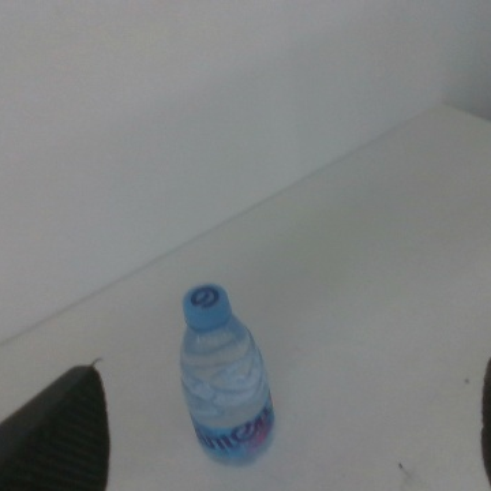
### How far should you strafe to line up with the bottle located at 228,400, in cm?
left 3.8

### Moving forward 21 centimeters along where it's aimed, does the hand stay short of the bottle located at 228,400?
Yes.

